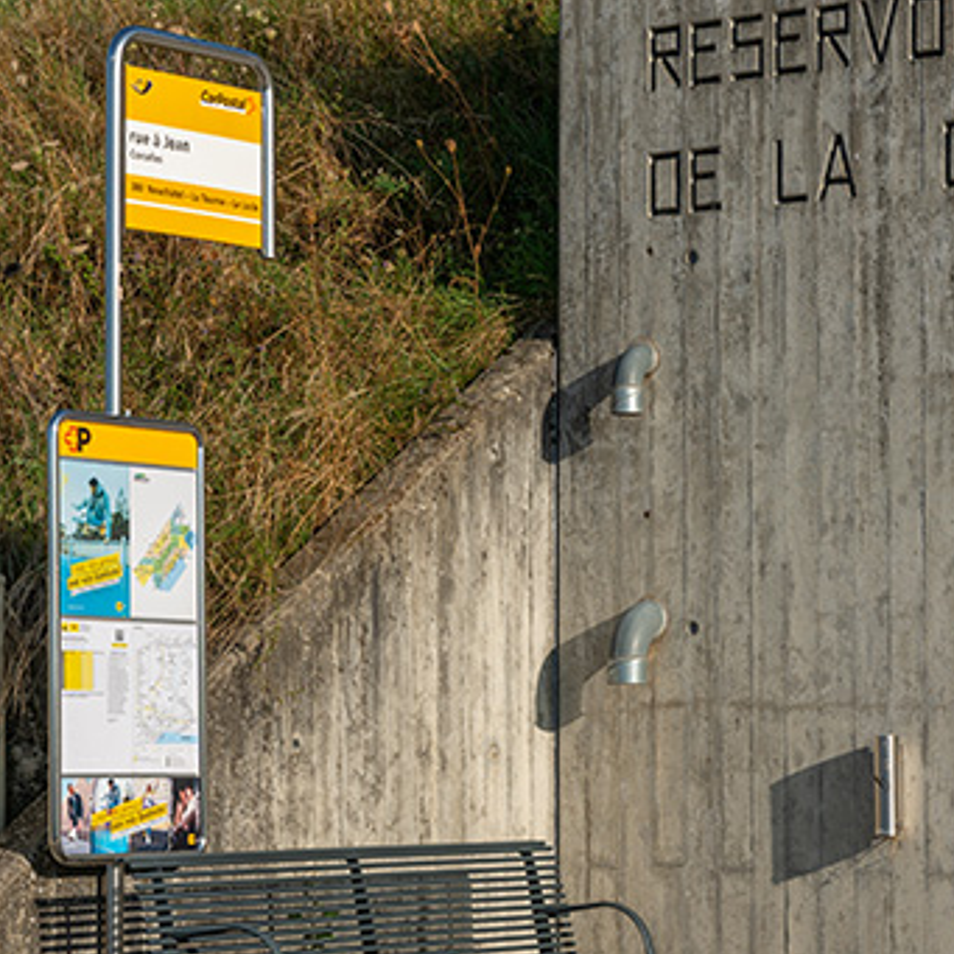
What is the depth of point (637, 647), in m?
10.164
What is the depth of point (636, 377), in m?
10.273
